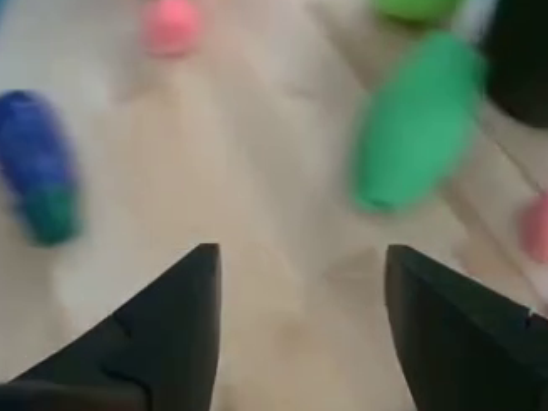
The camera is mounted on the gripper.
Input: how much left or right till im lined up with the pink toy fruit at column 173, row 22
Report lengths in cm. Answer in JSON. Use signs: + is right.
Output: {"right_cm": -5.8}
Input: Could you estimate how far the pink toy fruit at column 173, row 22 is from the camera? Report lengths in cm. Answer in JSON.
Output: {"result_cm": 28.5}
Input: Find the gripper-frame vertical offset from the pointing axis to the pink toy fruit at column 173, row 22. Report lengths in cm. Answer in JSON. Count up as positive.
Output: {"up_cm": 3.0}
